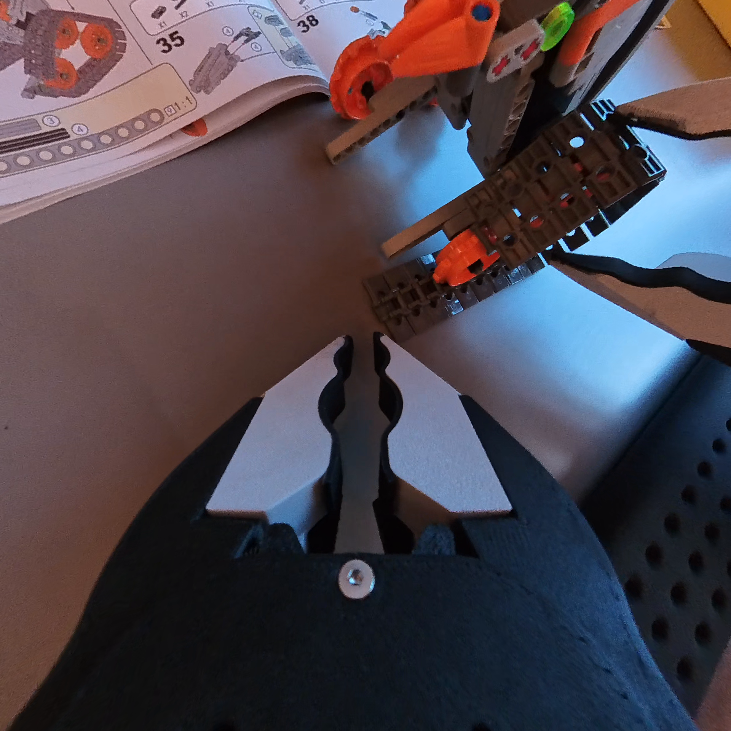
Which one is closer to the lens, the surface at (262, 519) or the surface at (706, 685), in this image? Answer: surface at (262, 519)
depth of the surface at (552, 305) relative to the surface at (249, 725), how much more
(Unit: m) Just the number. Answer: 0.163
Where along the depth axis is the surface at (469, 85), counting from the camera in m? Just the number. Answer: 0.088
